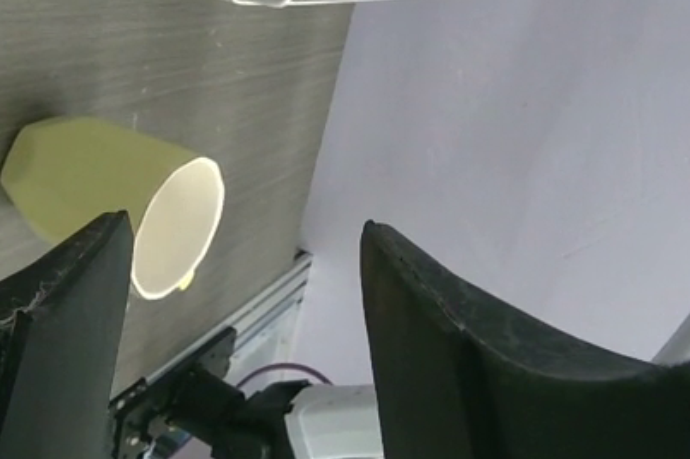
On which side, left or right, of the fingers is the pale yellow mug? Left
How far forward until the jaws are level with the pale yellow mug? 13.7 centimetres
